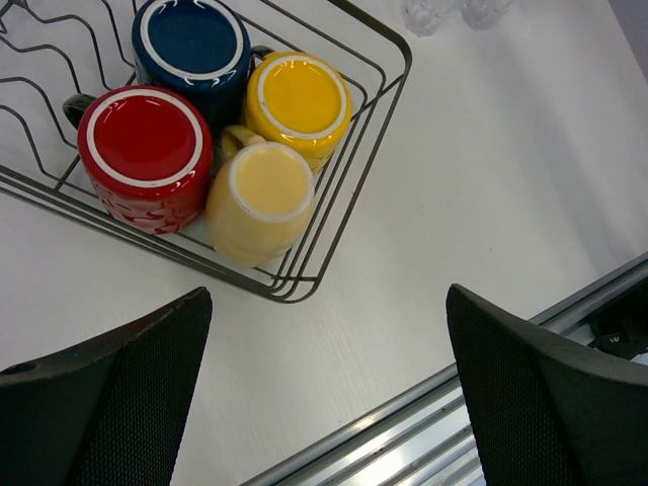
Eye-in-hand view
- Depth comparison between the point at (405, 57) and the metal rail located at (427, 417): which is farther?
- The metal rail located at (427, 417).
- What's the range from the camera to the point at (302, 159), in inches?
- 10.6 in.
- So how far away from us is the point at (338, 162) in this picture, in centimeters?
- 41.8 cm.
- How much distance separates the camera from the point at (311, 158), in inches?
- 12.2 in.
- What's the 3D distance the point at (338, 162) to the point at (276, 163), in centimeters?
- 16.3 cm.
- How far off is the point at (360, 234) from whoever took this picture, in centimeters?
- 41.3 cm.
